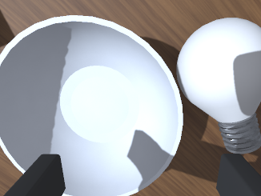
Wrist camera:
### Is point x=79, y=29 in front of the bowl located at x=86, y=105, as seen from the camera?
yes

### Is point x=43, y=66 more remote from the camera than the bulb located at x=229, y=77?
yes

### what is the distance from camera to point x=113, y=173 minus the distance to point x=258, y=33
Around 5.3 centimeters, I think.

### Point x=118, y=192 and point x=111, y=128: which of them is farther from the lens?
The farther one is point x=111, y=128.

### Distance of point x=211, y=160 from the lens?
17.7 centimeters, roughly.

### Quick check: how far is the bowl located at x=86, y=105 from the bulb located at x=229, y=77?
roughly 11.3 centimeters

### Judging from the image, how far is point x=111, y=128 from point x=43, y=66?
Estimated: 7.1 centimeters.

